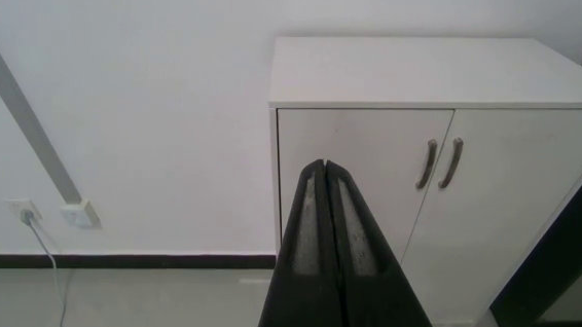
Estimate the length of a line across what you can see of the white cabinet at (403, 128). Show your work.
True size ~ 59.7 cm
Endpoints: (276, 41), (547, 226)
Size in the image = sqrt((547 - 276)**2 + (226 - 41)**2) = 328 px
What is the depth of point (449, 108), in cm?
46.0
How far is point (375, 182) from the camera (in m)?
0.540
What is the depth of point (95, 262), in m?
1.093
